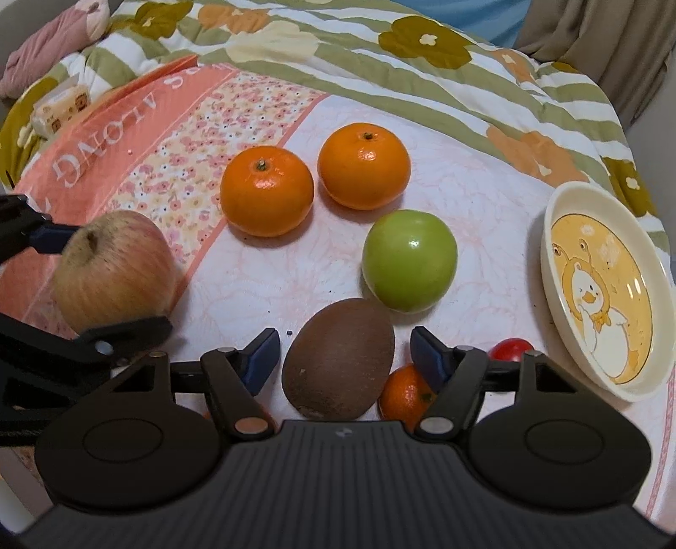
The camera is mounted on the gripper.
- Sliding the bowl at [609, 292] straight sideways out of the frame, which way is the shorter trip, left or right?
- right
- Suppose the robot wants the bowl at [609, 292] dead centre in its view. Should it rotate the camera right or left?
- right
